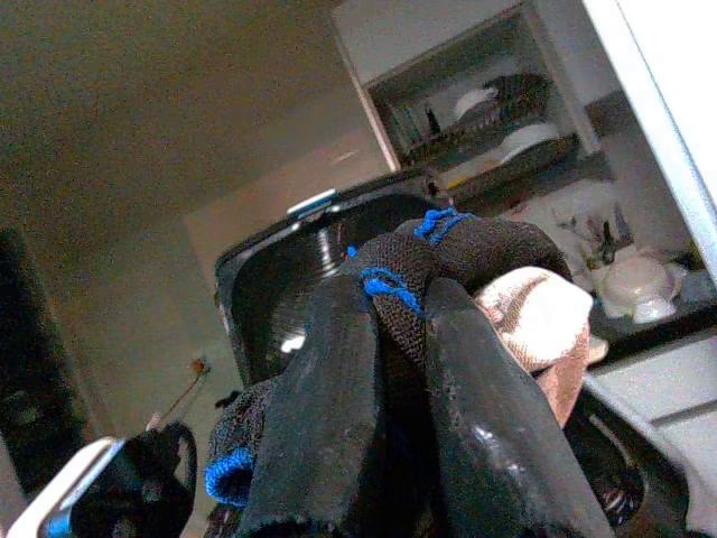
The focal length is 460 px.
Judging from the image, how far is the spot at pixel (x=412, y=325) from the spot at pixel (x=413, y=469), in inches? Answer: 0.9
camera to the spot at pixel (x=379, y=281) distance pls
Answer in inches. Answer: 3.3
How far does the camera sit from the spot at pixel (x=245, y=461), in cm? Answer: 7.9
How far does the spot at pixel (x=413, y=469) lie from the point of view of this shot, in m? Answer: 0.071
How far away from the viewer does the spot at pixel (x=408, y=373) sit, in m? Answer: 0.075
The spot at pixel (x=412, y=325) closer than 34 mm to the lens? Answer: No.
